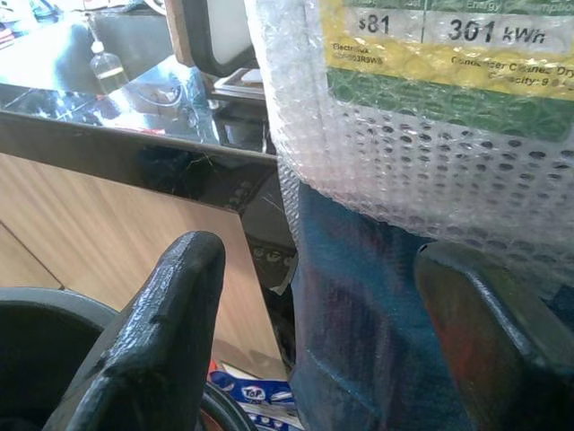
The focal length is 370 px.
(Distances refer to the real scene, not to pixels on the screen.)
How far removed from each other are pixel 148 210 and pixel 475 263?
0.569 meters

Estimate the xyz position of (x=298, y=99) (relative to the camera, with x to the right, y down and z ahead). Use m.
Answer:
(0.005, -0.053, 0.161)

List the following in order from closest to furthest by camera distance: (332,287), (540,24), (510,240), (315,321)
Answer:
(540,24) → (510,240) → (332,287) → (315,321)

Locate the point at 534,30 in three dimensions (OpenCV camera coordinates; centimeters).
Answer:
(6.5, -5.0, 9.4)

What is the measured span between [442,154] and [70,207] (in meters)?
0.774

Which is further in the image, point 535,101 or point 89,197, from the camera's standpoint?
point 89,197

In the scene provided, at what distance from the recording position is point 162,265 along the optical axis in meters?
0.078

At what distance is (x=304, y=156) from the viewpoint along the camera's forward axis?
0.190 metres

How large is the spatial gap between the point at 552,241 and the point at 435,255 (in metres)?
0.082

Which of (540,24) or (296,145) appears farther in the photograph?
(296,145)

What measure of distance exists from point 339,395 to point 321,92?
0.300 m

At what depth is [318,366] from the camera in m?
0.360

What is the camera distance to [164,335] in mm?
61

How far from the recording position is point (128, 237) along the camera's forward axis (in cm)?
69.3

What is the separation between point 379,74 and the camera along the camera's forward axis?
0.128m

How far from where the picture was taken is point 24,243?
0.944 metres

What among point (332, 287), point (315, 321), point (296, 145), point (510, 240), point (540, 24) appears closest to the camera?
point (540, 24)

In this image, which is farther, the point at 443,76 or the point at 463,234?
the point at 463,234

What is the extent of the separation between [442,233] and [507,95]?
0.074 m

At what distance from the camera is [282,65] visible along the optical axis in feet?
0.495

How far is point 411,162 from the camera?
5.87 inches

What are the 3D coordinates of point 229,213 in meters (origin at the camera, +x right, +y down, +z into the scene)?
(-0.075, -0.006, 0.467)

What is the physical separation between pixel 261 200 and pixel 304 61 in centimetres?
27.4
